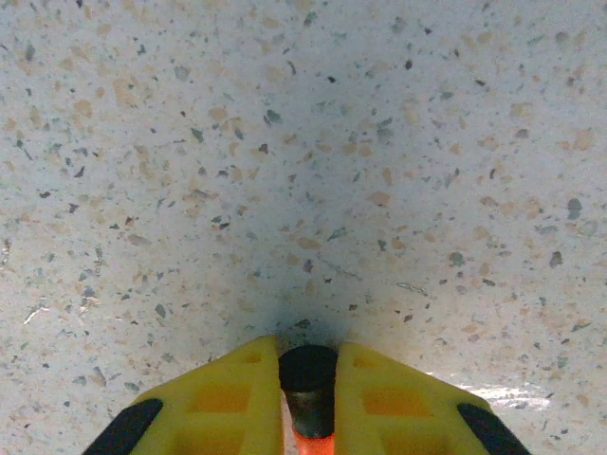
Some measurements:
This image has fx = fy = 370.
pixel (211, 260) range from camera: 9 centimetres
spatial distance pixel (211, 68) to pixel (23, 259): 7 centimetres
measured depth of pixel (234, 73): 8 centimetres
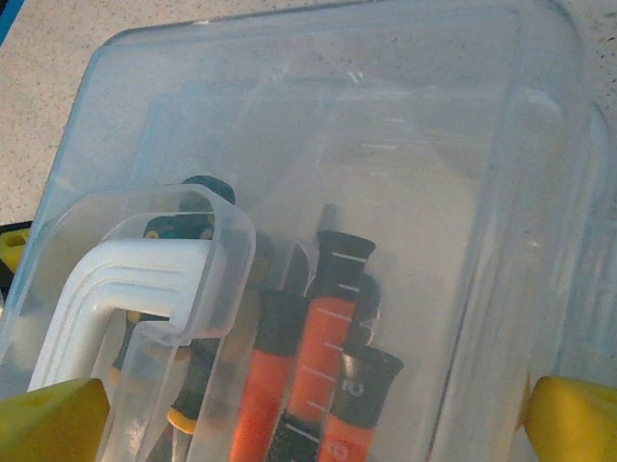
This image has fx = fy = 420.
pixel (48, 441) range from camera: 7 centimetres
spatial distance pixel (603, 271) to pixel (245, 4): 27 centimetres
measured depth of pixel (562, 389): 8 centimetres
